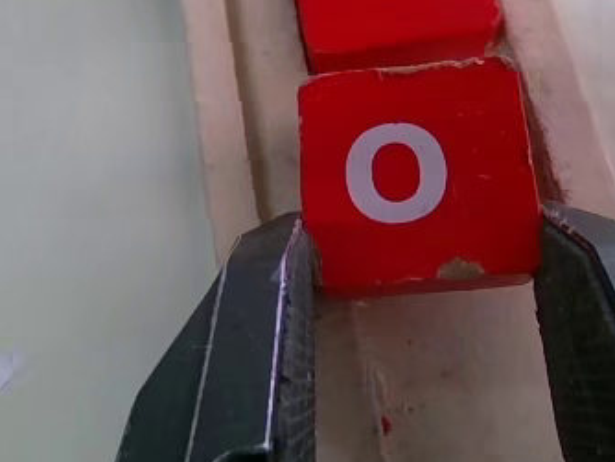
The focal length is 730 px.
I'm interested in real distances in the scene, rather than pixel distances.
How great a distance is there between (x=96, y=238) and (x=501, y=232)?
65mm

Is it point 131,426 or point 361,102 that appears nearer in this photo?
point 131,426

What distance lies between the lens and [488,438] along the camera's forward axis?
0.10m

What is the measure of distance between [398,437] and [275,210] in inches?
1.53

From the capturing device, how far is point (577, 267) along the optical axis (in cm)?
7.8

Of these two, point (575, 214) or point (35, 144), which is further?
point (35, 144)

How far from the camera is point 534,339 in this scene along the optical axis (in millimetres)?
107

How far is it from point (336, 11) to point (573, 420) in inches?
2.80

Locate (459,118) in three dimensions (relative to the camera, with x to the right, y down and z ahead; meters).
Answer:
(0.021, -0.015, 0.096)

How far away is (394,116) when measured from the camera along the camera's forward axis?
0.322ft

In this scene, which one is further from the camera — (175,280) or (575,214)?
(175,280)

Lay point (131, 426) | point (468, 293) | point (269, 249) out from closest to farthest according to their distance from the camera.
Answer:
point (131, 426)
point (269, 249)
point (468, 293)

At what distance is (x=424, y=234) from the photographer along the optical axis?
0.09 metres

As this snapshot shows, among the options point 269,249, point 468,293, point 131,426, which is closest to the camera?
point 131,426

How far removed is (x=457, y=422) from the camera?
104 mm

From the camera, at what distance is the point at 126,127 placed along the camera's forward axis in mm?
126

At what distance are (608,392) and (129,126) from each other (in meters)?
0.09

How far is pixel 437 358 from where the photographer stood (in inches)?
4.23

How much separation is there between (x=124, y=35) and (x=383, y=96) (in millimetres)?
57

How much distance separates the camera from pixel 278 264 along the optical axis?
8.2 cm

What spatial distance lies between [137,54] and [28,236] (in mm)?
37

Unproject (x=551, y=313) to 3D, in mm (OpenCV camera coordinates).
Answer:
(30, 10, 88)

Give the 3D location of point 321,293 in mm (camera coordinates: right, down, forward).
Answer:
(2, 8, 96)
